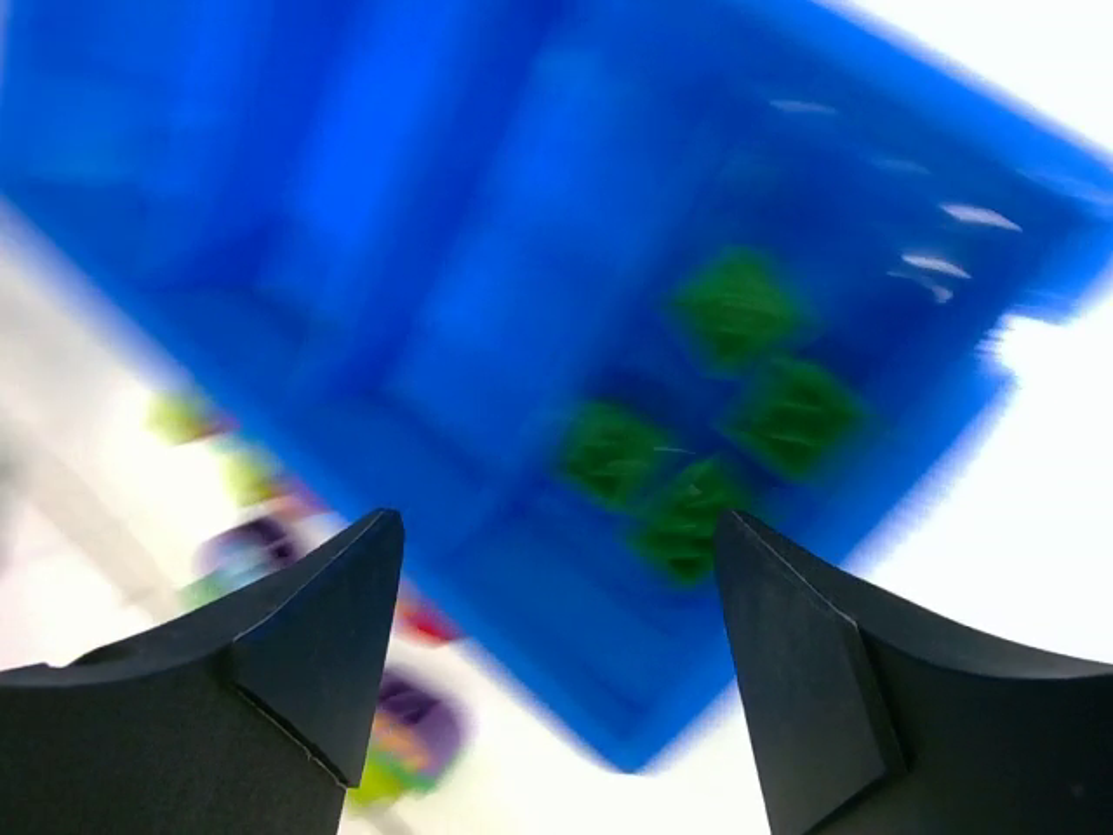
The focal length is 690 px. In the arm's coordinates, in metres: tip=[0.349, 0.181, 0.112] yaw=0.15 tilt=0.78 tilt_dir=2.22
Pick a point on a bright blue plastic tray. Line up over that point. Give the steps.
Bright blue plastic tray: at (404, 282)
Spot straight below the gripper: (693, 428)
Gap right in the picture ~ -0.118 m
Gap up in the picture ~ 0.053 m
Picture right, in the arm's axes = (cos(yaw), sin(yaw)) = (cos(0.15), sin(0.15)) = (0.989, 0.149)
Picture up, in the arm's axes = (-sin(yaw), cos(yaw)) = (-0.149, 0.989)
Move = gap right * picture right + gap up * picture up = -0.118 * (0.989, 0.149) + 0.053 * (-0.149, 0.989) = (-0.125, 0.035) m
New position = tip + move = (0.349, 0.181) + (-0.125, 0.035) = (0.224, 0.216) m
Length of the move = sqrt((-0.125)**2 + 0.035**2) = 0.130 m
Lined up to begin with (within 0.02 m)? 0.130 >= 0.02, so no
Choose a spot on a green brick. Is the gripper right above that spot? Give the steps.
Green brick: at (733, 308)
Spot straight below the gripper: (693, 428)
Gap right in the picture ~ 0.015 m
Gap up in the picture ~ 0.044 m
Picture right, in the arm's axes = (cos(yaw), sin(yaw)) = (cos(0.15), sin(0.15)) = (0.989, 0.149)
Picture up, in the arm's axes = (-sin(yaw), cos(yaw)) = (-0.149, 0.989)
Move = gap right * picture right + gap up * picture up = 0.015 * (0.989, 0.149) + 0.044 * (-0.149, 0.989) = (0.008, 0.046) m
New position = tip + move = (0.349, 0.181) + (0.008, 0.046) = (0.357, 0.227) m
Length of the move = sqrt(0.008**2 + 0.046**2) = 0.047 m
Lined up (within 0.02 m)? 0.047 >= 0.02, so no
